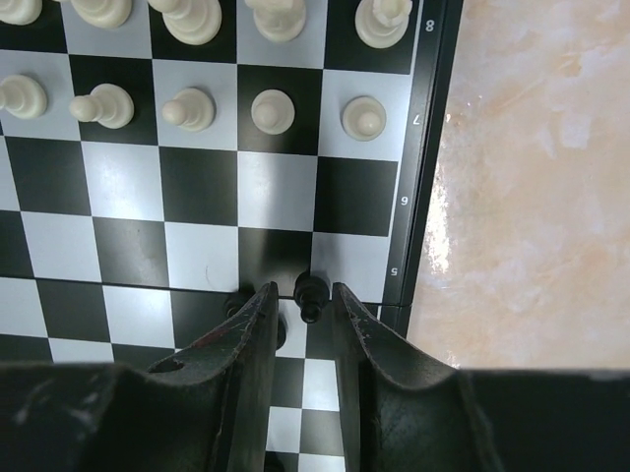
how far away is point (164, 337) from the camera in this shot
(a) 29.8 cm (b) 11.3 cm (c) 18.3 cm (d) 48.5 cm
(c)
Find the depth of point (339, 29).
(a) 13.4 cm (b) 19.3 cm
(a)
Give the depth of point (462, 238) relative to the camera.
(a) 8.3 cm (b) 37.8 cm (c) 3.9 cm (d) 17.7 cm
(d)
which of point (172, 27) and point (412, 342) does the camera see from farther away
(a) point (412, 342) (b) point (172, 27)
(a)
Point (327, 357) is how far from the camera?
(a) 7.0 cm (b) 11.4 cm (c) 18.4 cm (d) 4.3 cm
(c)
Between point (327, 357) and point (462, 238), what's the distance?
(a) 8.4 cm (b) 5.3 cm (c) 13.3 cm (d) 3.4 cm
(a)
What distance is point (289, 419) from the camera at?
(a) 39.6 cm (b) 9.9 cm (c) 19.9 cm
(c)
